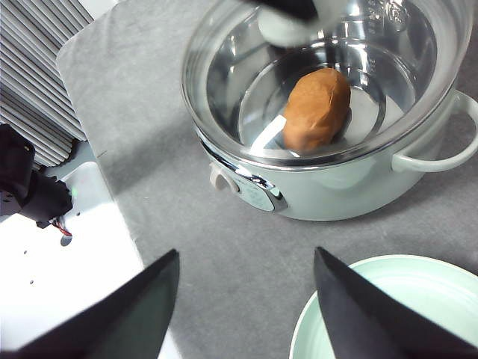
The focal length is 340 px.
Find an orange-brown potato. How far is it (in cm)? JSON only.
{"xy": [316, 110], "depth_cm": 31.3}
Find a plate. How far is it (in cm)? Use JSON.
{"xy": [434, 287], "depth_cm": 30.3}
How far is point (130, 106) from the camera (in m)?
0.545
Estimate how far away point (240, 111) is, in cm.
40.9
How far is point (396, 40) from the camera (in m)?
0.335
